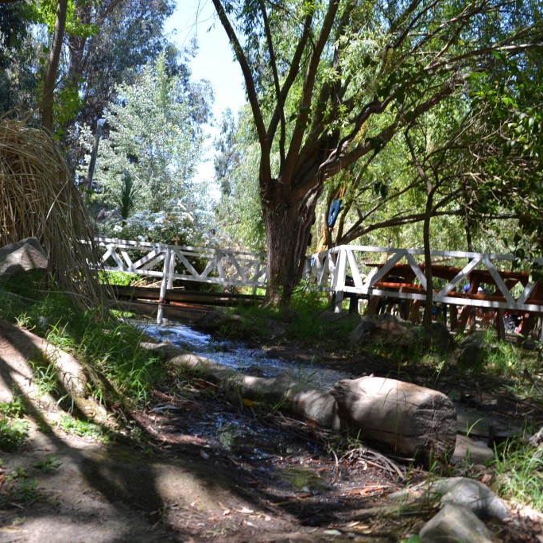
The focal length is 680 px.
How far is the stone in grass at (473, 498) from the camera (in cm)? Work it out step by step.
Endpoints: (430, 486), (508, 515)
Real size ≈ 33.8 cm
Size in the image = sqrt((508 - 430)^2 + (515 - 486)^2) = 83 px
Distance = focal length * real size / size in the image = 680 * 33.8 / 83 = 276.9 cm
